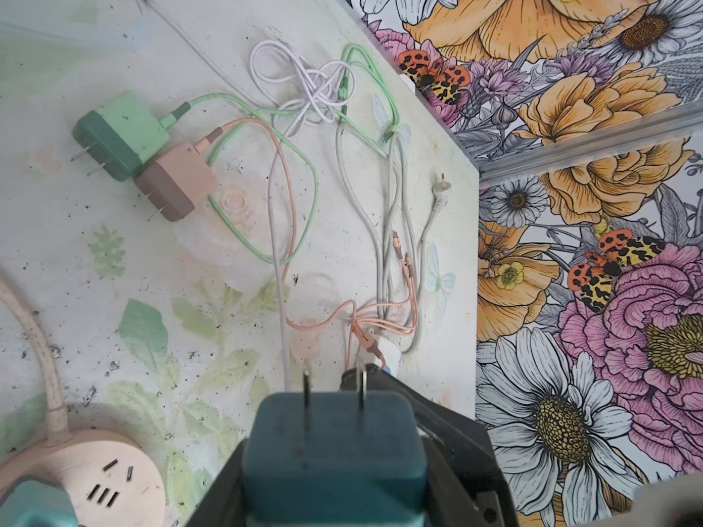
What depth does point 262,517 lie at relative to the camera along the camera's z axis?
73 mm

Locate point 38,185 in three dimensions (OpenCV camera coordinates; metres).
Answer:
(-0.202, -0.047, 0.211)

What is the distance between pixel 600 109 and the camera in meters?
0.657

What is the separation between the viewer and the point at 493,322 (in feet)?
2.529

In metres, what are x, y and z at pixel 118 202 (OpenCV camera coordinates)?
(-0.172, -0.042, 0.244)

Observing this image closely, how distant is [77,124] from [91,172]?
31 millimetres

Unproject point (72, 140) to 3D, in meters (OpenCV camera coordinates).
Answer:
(-0.193, -0.079, 0.227)

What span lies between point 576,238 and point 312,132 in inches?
23.35

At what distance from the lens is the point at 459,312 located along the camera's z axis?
2.143ft

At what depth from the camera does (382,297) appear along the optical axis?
471mm

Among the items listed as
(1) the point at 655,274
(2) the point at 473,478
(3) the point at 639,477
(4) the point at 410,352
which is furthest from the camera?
(1) the point at 655,274

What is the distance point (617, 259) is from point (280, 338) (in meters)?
0.649

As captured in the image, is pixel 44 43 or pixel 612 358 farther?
pixel 612 358

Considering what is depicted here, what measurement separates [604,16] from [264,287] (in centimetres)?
58.8

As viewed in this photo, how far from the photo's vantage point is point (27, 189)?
0.678 ft

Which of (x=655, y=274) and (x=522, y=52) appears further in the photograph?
(x=655, y=274)

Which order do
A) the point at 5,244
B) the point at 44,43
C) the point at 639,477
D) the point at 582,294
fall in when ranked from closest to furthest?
1. the point at 5,244
2. the point at 44,43
3. the point at 639,477
4. the point at 582,294

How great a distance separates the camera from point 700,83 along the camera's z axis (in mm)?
586

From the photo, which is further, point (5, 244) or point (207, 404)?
point (207, 404)

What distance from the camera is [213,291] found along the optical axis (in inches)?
11.52

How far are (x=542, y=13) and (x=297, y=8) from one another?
0.355 m

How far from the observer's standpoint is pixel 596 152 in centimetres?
71.9

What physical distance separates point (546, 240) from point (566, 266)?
2.57 inches
